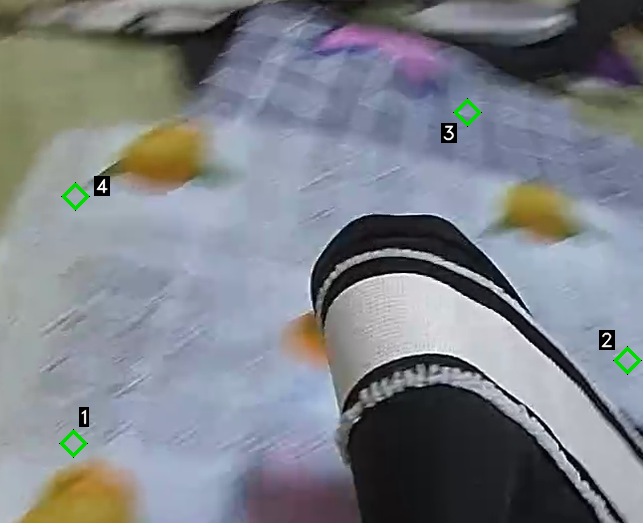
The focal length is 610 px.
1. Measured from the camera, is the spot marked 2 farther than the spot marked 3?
Nope
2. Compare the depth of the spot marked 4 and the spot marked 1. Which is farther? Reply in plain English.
That would be the spot marked 4.
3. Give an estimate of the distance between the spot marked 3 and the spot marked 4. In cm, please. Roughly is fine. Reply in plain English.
It's about 33 cm.
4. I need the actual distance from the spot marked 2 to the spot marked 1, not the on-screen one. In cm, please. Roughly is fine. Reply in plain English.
Straight line: 29 cm.
